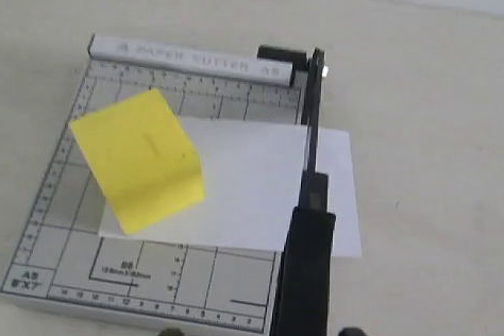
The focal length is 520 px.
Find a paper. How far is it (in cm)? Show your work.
Position in the image: (140, 154)
Edge pixels: (116, 103), (169, 215)
Size in the image = sqrt((169 - 116)^2 + (215 - 103)^2) = 124 px
Real size: about 8.1 cm
Distance = focal length * real size / size in the image = 520 * 8.1 / 124 = 34.0 cm
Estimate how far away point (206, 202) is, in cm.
37.3
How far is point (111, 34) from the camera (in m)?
0.489
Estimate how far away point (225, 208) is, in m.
0.371
